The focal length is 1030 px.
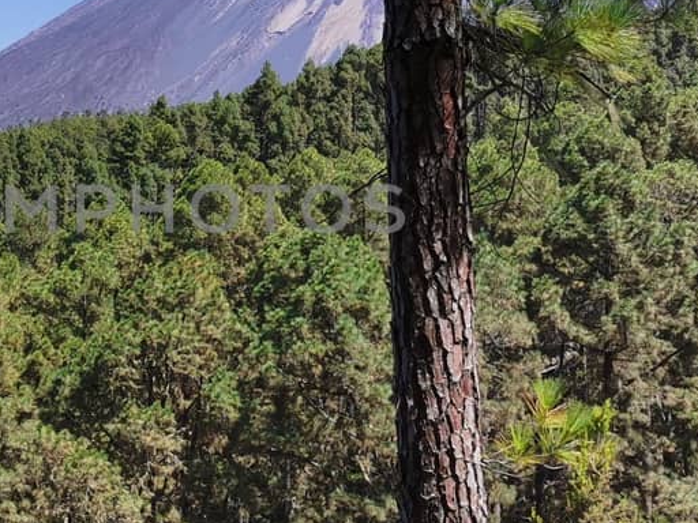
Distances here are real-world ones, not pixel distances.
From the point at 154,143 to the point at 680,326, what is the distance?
34555mm

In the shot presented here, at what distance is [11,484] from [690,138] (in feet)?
79.4

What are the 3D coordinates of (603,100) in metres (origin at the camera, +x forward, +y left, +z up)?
(3.38, -0.73, 0.50)

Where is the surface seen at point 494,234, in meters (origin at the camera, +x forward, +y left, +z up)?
(21.46, -2.63, 0.56)

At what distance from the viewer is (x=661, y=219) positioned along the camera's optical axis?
1748 cm

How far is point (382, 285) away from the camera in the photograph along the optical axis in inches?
537

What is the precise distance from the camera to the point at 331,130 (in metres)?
50.3

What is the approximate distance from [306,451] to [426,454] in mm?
10442

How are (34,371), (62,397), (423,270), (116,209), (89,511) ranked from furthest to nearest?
1. (116,209)
2. (34,371)
3. (62,397)
4. (89,511)
5. (423,270)

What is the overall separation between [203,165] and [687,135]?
13616 mm

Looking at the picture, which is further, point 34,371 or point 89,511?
point 34,371

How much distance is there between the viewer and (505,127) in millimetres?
4061

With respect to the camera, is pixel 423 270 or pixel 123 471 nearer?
pixel 423 270

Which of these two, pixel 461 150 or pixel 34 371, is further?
pixel 34 371

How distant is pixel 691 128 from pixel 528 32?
30.6 m

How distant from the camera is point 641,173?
19.2m

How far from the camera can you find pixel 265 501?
566 inches

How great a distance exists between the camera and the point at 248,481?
45.7 feet

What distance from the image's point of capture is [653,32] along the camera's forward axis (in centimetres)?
400

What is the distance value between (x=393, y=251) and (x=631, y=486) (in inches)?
548

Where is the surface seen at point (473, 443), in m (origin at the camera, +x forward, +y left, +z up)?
(3.18, -0.33, -0.52)

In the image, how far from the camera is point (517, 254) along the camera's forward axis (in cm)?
1837

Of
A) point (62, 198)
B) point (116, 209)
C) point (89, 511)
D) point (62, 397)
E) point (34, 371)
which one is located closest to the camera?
point (89, 511)
